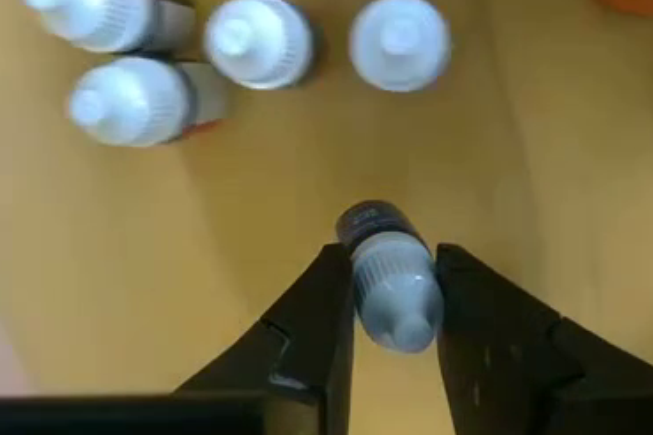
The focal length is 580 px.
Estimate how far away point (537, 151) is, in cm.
14.2
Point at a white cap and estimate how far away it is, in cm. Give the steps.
Pixel: (400, 34)
Opposite edges: (349, 43), (450, 43)
Apparent span = 450 − 349 = 101 px
Real span ≈ 1.8 cm
Depth = focal length × real span ÷ apparent span = 580 × 1.8 ÷ 101 = 10.3 cm
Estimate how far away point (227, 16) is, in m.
0.101
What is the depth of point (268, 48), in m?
0.105
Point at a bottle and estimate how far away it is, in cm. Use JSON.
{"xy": [98, 4], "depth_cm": 10.4}
